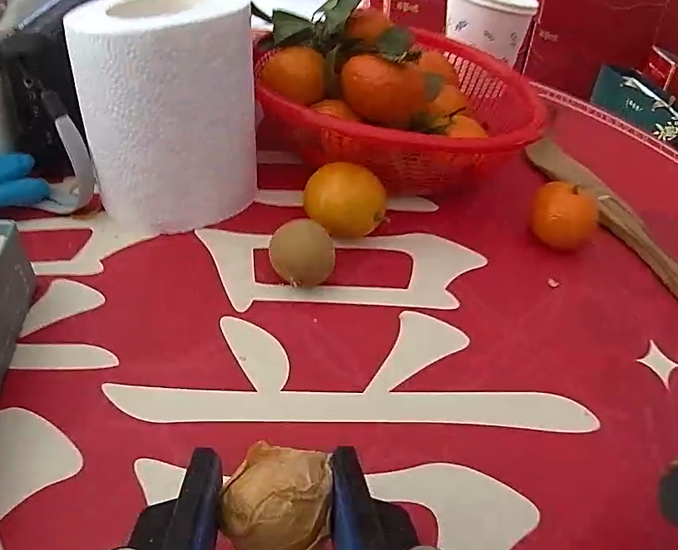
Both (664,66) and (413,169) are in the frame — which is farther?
(664,66)

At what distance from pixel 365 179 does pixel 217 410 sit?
11.5 centimetres

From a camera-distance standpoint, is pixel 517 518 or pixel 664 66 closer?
pixel 517 518

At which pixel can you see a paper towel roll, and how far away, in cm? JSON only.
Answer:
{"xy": [168, 110], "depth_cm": 18.7}

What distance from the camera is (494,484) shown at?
15.9cm

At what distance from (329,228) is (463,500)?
126 mm

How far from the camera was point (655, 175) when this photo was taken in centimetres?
34.5

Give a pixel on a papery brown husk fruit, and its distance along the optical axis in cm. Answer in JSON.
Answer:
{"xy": [276, 513], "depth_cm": 9.6}

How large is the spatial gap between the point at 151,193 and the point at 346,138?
0.289 feet

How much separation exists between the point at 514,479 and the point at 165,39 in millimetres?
200

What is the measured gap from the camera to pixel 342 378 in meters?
0.183

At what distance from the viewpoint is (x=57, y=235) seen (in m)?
0.220

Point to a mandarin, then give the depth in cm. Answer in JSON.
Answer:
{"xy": [563, 215], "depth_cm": 23.5}

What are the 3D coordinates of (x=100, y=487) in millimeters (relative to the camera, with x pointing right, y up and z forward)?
(-76, -67, 140)

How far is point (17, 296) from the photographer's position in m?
0.175

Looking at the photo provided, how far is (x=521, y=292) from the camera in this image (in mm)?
227

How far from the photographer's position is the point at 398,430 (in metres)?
0.170

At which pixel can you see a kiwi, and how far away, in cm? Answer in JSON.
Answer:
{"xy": [301, 252], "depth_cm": 20.1}

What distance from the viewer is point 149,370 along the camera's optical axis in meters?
0.175

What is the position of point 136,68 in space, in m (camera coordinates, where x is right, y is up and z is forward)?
(-0.073, 0.080, 0.170)

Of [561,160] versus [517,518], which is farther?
[561,160]
